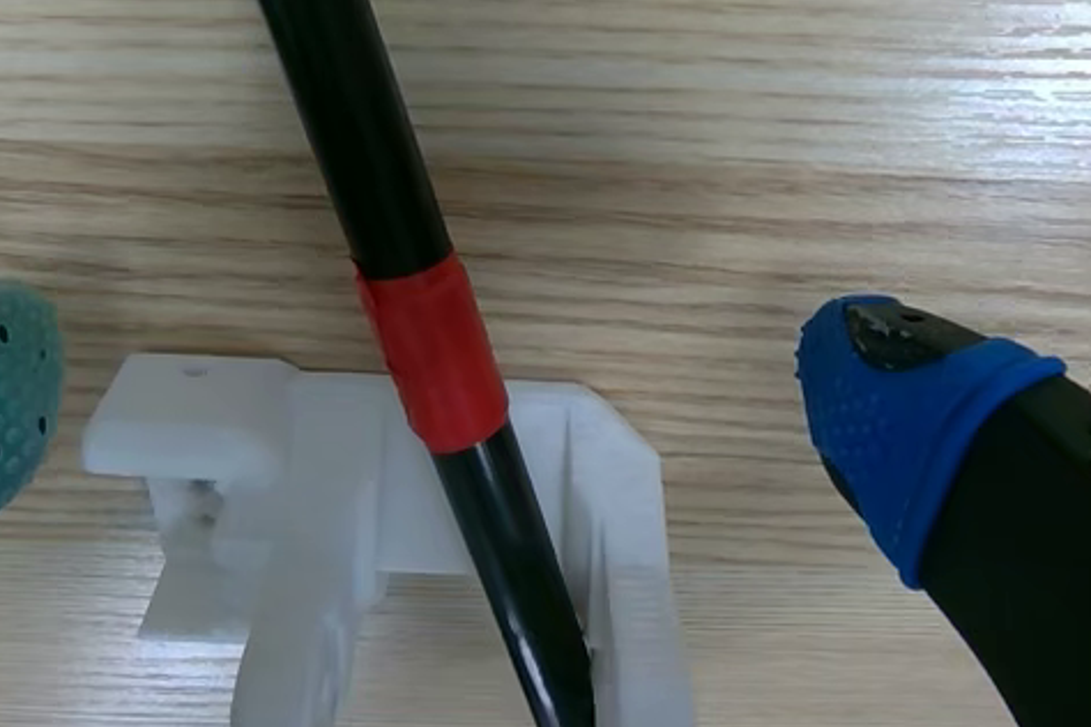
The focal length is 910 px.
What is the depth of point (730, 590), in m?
0.185
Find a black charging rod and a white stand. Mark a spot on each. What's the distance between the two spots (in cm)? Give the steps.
Black charging rod: at (321, 70), depth ≈ 10.1 cm
White stand: at (281, 541), depth ≈ 13.4 cm
Difference in the image plane ≈ 6.3 cm
Depth difference = 13.4 - 10.1 = 3.3 cm
Total distance = sqrt(difference in the image plane^2 + depth difference^2) = sqrt(6.3^2 + 3.3^2) = 7.1 cm
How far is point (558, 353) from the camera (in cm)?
15.4
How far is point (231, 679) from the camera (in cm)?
20.2
